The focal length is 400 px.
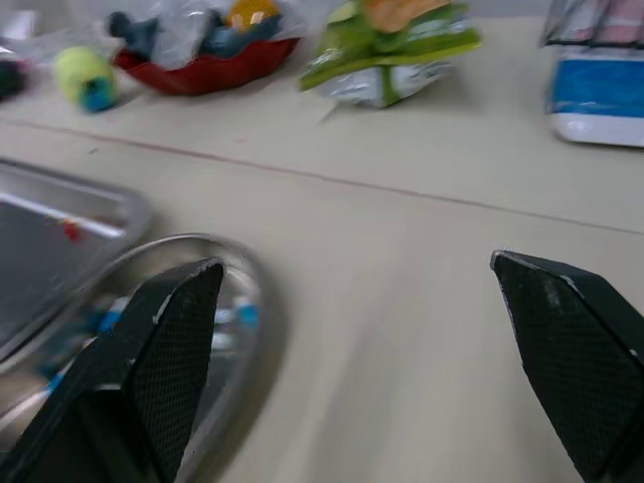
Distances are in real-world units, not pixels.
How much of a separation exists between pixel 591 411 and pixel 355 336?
122 millimetres

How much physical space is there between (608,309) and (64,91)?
520mm

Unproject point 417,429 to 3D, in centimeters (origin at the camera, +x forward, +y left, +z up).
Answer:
(14.8, -3.6, -7.1)

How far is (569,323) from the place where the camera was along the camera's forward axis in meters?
0.070

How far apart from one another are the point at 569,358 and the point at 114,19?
0.577 m

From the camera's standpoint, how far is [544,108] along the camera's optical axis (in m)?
0.320

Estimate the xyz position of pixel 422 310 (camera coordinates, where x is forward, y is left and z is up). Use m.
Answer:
(0.188, -0.047, -0.033)

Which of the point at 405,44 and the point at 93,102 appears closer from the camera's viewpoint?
the point at 405,44

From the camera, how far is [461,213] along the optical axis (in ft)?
0.786

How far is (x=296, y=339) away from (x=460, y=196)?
142mm

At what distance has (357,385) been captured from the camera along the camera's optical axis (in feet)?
0.540

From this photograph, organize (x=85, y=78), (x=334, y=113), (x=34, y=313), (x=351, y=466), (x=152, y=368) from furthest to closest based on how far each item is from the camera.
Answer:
(x=85, y=78), (x=334, y=113), (x=34, y=313), (x=351, y=466), (x=152, y=368)

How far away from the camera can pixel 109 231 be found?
0.279m

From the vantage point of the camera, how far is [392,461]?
5.58 inches

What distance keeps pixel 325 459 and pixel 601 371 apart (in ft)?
0.366

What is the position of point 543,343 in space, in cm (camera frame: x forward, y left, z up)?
(7.8, -4.5, -2.1)

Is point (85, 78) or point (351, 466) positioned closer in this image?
point (351, 466)

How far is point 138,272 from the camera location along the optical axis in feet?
0.748

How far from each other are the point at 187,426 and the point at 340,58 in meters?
0.309

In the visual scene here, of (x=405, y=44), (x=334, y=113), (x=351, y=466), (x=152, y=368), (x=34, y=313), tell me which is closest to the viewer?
(x=152, y=368)

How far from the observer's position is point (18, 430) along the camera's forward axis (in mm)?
172

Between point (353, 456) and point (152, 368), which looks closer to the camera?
point (152, 368)

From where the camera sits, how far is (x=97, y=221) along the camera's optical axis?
0.286 m
